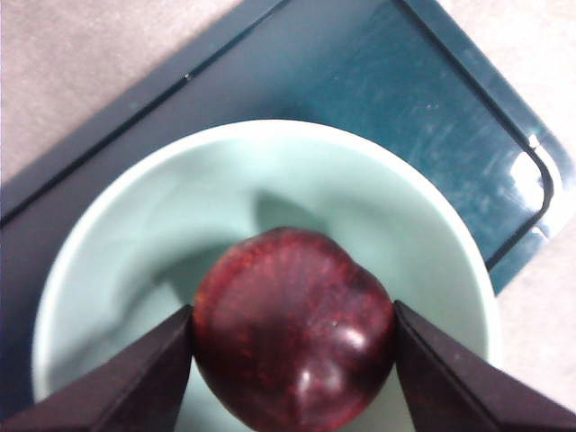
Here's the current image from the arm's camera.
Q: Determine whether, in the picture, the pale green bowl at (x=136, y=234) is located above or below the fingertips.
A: Above.
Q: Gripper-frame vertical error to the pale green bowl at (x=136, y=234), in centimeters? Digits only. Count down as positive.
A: -2.2
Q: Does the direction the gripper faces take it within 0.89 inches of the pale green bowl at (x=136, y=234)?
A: No.
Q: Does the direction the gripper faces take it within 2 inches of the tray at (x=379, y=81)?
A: No.
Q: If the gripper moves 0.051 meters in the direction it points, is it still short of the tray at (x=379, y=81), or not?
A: Yes.
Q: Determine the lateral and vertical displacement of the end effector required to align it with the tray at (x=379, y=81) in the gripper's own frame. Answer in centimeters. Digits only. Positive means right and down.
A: [3.6, -6.4]
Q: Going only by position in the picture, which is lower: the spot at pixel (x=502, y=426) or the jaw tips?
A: The spot at pixel (x=502, y=426).
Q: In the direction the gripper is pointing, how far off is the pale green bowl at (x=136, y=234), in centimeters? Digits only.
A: 1.0
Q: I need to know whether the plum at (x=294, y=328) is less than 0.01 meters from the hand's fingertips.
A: No.
